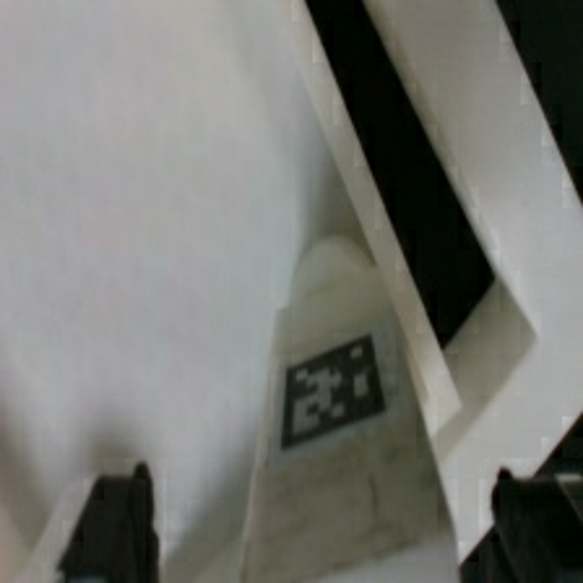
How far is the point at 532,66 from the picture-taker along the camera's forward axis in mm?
128

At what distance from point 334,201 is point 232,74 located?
0.132 feet

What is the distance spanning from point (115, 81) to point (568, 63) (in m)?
0.141

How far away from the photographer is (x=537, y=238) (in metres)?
0.111

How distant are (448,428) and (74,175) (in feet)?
0.421

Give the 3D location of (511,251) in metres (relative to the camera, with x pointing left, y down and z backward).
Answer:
(-0.058, -0.005, -0.111)

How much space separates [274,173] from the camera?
0.130 metres

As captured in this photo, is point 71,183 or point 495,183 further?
point 71,183

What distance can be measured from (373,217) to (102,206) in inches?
3.61

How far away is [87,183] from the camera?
13.7 cm

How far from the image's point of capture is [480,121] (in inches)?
4.16

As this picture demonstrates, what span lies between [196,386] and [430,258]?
0.084 meters

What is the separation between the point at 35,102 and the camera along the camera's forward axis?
124mm

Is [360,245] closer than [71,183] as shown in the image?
Yes

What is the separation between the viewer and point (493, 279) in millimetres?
134

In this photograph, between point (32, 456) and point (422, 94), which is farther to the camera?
point (32, 456)

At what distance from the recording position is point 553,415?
12.0 cm

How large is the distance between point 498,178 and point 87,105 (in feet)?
0.404

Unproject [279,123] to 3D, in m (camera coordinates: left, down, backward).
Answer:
(0.005, -0.029, -0.130)

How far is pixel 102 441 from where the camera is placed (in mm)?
132

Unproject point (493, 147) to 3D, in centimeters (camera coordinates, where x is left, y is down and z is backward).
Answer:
(-5.1, -2.0, -10.7)
